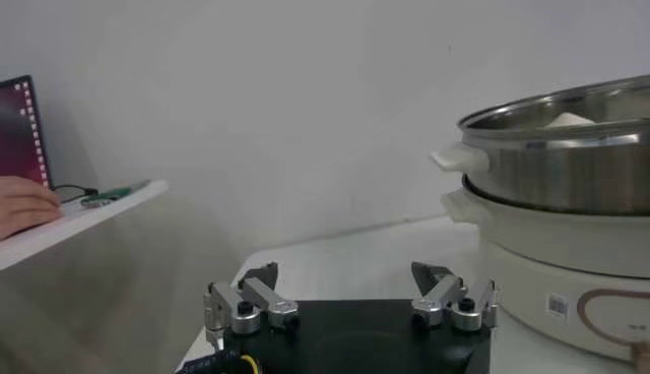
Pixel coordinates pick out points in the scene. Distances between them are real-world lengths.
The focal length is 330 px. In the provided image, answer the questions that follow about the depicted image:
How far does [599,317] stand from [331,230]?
0.499 m

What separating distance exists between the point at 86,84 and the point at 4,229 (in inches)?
16.25

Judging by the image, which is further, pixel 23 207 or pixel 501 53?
pixel 501 53

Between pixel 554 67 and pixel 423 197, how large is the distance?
1.100 feet

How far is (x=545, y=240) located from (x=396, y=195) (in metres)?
0.403

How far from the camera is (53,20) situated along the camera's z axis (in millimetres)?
670

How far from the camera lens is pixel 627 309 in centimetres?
26.8

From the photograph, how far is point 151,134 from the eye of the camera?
27.93 inches

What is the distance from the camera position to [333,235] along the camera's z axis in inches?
28.71

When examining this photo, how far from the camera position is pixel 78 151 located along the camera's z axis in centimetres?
73.6

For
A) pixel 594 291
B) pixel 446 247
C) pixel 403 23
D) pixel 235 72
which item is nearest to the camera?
pixel 594 291

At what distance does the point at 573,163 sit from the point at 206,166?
2.116 ft

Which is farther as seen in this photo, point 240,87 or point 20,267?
point 20,267

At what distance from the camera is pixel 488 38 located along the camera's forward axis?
1.979 ft

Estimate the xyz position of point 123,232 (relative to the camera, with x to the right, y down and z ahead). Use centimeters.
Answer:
(-48.1, 9.9, 77.8)

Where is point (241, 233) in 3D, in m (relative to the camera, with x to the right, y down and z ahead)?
(-0.196, 0.097, 0.750)

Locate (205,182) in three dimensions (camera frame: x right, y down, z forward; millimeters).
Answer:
(-267, -17, 726)

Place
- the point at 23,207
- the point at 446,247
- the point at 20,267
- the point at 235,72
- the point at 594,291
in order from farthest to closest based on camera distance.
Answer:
the point at 20,267
the point at 235,72
the point at 446,247
the point at 23,207
the point at 594,291

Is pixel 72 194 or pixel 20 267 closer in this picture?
pixel 72 194

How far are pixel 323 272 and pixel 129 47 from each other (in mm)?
592

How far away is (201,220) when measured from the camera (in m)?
0.750

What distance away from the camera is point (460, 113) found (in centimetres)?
64.3

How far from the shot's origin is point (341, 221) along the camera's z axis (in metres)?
0.722
